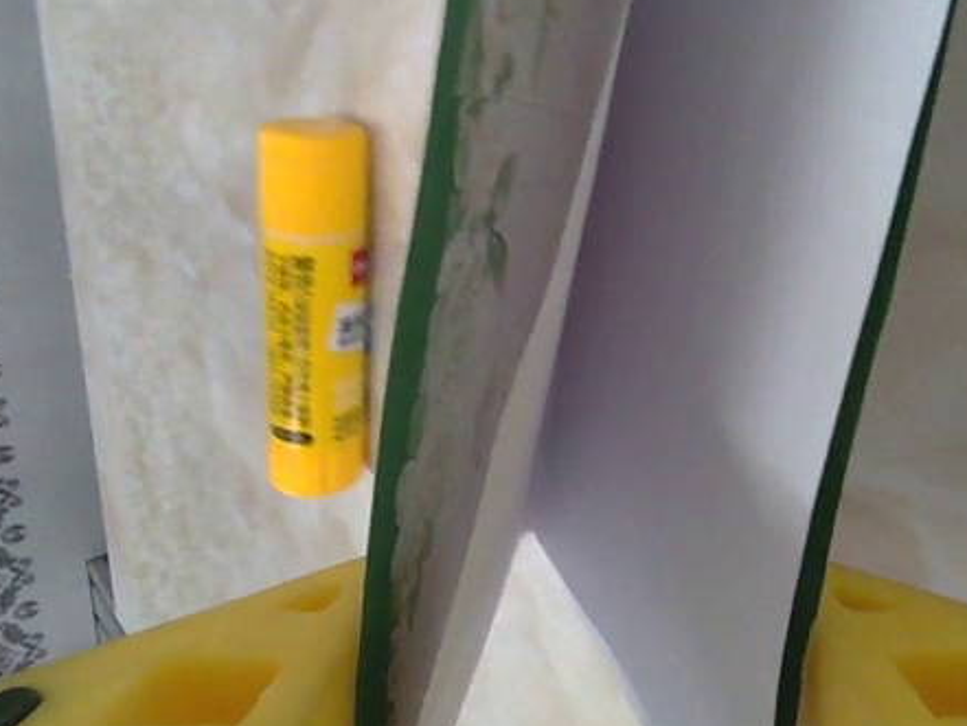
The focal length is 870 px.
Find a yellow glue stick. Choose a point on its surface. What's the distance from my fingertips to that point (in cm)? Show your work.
Where the fingertips would meet: pixel (587, 598), depth ≈ 9.3 cm
Yellow glue stick: pixel (314, 163), depth ≈ 20.0 cm
Ahead = object depth − fingertip depth = 20.0 − 9.3 = 10.7 cm
Right of the fingertips ≈ -6.3 cm
Down from the fingertips ≈ -6.1 cm
Total distance = √(ahead² + right² + down²) = √(10.7² + (-6.3)² + (-6.1)²) = 13.8 cm
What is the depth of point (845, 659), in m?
0.069
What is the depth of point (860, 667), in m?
0.067
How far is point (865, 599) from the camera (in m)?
0.080
